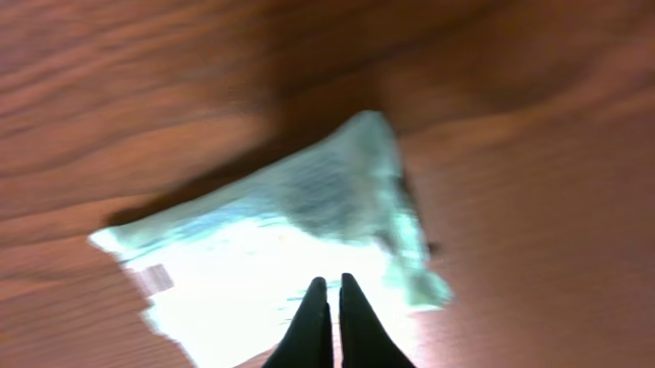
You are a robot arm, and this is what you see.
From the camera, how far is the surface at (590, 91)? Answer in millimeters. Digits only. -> 123
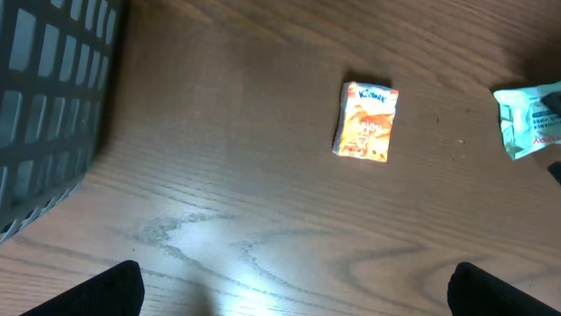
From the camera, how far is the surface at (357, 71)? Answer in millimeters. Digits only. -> 335
